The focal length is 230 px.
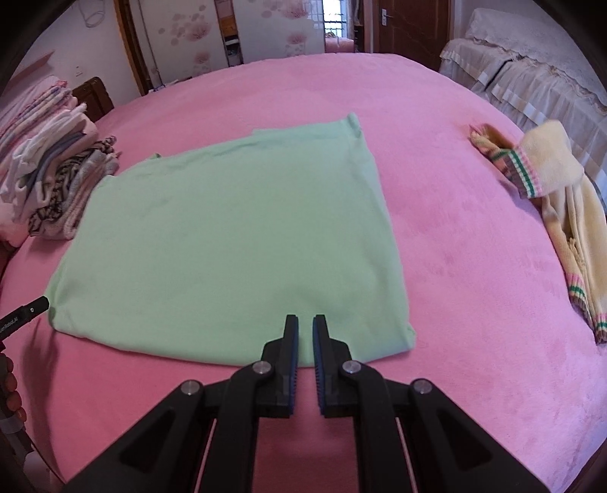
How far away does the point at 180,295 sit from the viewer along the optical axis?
163 mm

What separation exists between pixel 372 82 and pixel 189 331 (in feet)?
2.15

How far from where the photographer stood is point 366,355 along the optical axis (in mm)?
126

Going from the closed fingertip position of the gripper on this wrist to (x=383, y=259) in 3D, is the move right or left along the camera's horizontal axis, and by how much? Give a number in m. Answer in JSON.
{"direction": "right", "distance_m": 0.055}

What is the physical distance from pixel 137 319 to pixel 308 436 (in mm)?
159

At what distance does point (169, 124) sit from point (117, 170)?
178 mm

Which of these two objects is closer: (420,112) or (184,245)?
(184,245)

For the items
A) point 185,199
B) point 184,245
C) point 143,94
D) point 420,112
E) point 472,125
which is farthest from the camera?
point 143,94

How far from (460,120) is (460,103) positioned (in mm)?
148

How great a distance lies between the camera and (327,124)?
26.8cm

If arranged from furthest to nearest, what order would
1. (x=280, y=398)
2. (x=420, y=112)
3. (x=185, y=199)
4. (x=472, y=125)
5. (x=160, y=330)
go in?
(x=420, y=112) → (x=472, y=125) → (x=185, y=199) → (x=160, y=330) → (x=280, y=398)

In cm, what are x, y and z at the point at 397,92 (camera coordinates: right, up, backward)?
(21.1, 38.3, -39.4)

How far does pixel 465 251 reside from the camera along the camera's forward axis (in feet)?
0.54

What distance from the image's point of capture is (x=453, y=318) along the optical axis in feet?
0.46

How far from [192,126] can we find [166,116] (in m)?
0.27

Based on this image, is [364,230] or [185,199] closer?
[364,230]

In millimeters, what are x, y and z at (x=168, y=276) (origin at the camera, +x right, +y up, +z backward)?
(-117, -13, -174)

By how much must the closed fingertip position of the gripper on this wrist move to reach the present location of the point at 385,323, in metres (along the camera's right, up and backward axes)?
(0.049, -0.002, -0.005)

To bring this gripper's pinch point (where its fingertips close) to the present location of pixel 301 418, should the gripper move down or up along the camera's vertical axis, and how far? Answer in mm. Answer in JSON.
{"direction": "down", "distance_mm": 56}

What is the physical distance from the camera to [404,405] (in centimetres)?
6.3

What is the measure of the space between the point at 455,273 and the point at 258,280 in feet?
0.50

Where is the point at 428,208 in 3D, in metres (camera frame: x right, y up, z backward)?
(0.118, 0.051, -0.195)

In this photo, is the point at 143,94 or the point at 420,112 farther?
the point at 143,94

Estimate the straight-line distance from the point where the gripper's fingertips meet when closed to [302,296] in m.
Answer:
0.03

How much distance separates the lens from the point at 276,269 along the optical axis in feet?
0.54

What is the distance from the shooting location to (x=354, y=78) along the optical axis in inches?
19.01

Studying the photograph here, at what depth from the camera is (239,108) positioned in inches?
15.49
